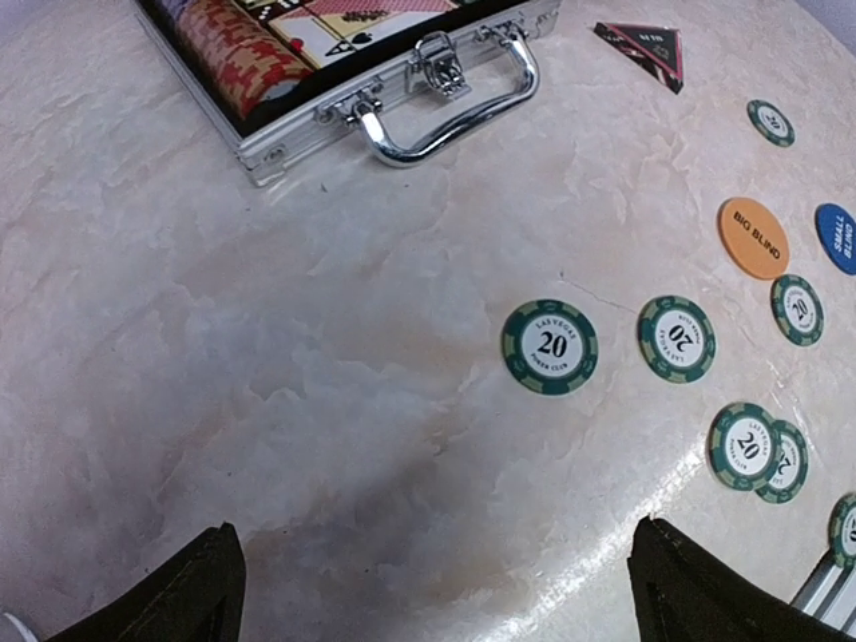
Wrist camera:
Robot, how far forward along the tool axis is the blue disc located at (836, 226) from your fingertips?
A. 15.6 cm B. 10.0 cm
A

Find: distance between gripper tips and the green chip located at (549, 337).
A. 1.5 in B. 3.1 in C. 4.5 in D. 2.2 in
C

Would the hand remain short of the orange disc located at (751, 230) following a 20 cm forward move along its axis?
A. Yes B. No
B

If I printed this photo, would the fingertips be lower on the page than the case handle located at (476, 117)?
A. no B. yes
B

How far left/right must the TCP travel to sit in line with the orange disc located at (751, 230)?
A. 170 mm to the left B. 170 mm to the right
B

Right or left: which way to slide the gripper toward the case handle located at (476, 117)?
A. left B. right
B

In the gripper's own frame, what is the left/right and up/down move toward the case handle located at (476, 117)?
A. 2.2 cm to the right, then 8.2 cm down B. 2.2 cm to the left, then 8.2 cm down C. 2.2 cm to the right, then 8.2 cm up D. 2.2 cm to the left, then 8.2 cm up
C

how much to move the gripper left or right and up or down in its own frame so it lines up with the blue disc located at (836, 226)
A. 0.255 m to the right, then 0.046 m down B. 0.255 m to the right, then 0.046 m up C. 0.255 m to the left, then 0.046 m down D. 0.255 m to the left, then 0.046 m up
B

